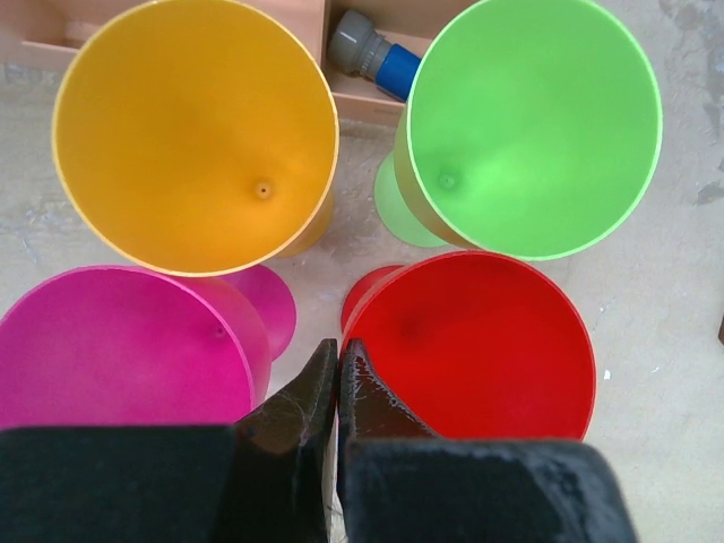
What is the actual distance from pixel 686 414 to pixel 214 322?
34.0 cm

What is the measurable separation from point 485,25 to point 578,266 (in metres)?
0.215

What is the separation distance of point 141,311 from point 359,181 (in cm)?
15.9

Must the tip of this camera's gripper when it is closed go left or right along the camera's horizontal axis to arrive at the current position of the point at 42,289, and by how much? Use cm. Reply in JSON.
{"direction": "left", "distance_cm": 8.9}

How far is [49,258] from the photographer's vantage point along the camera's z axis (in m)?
0.285

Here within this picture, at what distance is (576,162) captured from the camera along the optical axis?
175 mm

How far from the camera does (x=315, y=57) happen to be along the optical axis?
0.862 feet

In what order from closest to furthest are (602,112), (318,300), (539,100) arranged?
(602,112)
(539,100)
(318,300)

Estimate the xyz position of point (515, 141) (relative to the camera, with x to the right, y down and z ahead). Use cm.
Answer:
(7.1, -6.4, 21.1)

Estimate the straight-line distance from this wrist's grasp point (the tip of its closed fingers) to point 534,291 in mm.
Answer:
69

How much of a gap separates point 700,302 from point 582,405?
0.247 meters

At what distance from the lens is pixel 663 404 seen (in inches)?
12.64

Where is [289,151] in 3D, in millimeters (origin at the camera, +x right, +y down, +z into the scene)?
(-38, -60, 211)

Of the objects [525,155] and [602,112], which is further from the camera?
[525,155]

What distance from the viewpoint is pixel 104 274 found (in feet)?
0.447

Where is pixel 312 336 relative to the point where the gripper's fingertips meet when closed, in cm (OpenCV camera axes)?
(-2.9, 1.7, 15.2)

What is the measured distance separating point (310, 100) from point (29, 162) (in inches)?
9.33

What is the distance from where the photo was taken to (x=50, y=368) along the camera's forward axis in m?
0.153

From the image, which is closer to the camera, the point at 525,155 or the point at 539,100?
the point at 539,100

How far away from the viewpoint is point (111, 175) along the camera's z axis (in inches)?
5.75

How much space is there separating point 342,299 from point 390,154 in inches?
4.03

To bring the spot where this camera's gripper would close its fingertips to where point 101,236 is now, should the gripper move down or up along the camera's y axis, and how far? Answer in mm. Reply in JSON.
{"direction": "up", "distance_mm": 36}

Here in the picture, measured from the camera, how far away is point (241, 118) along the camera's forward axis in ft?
0.640

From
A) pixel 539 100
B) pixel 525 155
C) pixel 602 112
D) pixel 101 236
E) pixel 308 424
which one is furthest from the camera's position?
pixel 525 155

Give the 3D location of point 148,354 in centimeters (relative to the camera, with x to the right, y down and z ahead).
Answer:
(-10.5, 3.8, 21.0)

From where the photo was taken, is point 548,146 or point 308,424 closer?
point 308,424

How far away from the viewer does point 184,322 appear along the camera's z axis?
226 mm
